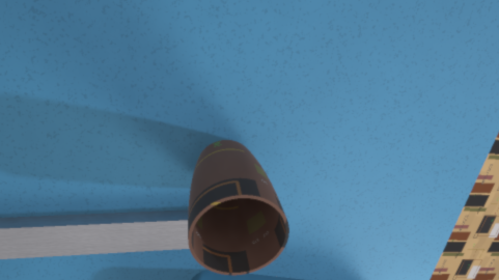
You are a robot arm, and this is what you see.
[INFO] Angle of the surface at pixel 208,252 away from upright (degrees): 1
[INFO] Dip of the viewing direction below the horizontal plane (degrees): 62
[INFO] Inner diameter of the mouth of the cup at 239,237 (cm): 4.3
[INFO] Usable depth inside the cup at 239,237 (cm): 6.3
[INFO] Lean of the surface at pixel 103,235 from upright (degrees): 90
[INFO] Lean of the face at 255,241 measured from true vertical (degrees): 2
